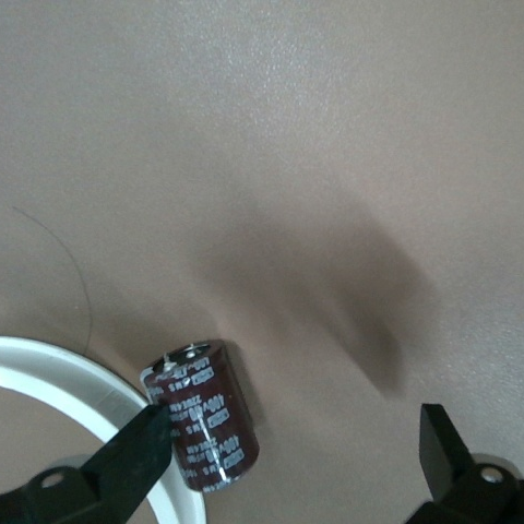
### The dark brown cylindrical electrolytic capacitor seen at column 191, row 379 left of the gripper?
Yes

